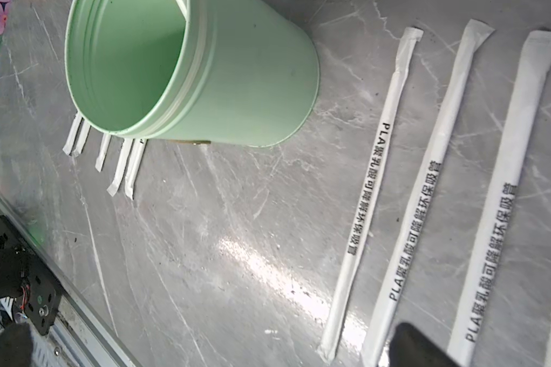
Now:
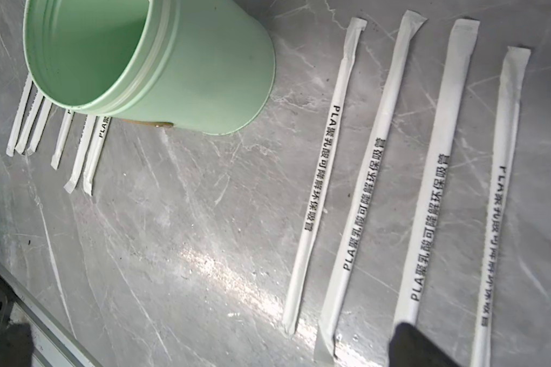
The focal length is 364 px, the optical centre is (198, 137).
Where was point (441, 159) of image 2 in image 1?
[506, 189]
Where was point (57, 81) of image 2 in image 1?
[96, 104]
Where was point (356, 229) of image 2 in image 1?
[405, 257]
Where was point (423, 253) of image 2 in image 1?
[481, 291]
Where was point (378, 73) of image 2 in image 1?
[434, 89]
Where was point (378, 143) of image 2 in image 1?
[432, 166]
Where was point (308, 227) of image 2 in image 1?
[351, 250]
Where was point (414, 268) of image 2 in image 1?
[471, 306]
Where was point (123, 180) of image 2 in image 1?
[162, 187]
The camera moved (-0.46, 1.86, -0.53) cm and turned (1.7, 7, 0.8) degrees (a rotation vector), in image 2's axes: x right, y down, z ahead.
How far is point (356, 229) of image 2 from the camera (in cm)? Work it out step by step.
Match in image 1: (405, 257)
Lens distortion: small, but non-square pixels can throw off triangulation
Estimated depth ≈ 25.4 cm
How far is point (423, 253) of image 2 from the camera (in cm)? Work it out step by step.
Match in image 1: (481, 291)
Lens distortion: small, but non-square pixels can throw off triangulation
Estimated depth ≈ 23.4 cm
